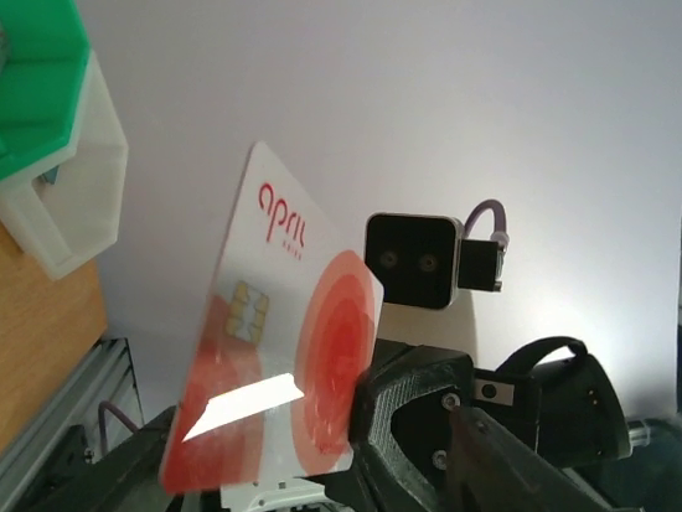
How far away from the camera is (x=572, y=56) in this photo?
0.702 m

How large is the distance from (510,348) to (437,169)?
0.326 m

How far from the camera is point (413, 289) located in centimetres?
22.3

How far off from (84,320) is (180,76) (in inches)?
13.12

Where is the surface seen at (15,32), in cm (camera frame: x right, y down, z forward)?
(-28.4, -19.5, 41.1)

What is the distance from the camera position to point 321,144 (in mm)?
681

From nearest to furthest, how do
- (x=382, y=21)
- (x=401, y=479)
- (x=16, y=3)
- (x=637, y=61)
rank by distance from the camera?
(x=401, y=479), (x=16, y=3), (x=382, y=21), (x=637, y=61)

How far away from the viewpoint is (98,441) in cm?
55.4

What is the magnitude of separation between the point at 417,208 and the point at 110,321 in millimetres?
474

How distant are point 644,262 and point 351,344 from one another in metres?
0.832

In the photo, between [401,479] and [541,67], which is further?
[541,67]

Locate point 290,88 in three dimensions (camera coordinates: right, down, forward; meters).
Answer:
(-0.069, -0.227, 0.658)

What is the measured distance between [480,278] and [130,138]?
56.2 centimetres

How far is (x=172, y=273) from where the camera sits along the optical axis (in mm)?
684

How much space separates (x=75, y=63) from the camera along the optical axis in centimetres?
41.7

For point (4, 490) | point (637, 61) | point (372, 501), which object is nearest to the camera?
point (372, 501)

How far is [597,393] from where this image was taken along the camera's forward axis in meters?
0.256

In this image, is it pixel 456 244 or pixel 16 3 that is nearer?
pixel 456 244

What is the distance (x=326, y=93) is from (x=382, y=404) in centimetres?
59.5

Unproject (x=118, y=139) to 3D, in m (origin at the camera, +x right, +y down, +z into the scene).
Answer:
(-0.242, -0.127, 0.516)

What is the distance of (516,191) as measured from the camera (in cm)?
73.8

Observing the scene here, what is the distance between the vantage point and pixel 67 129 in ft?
1.211
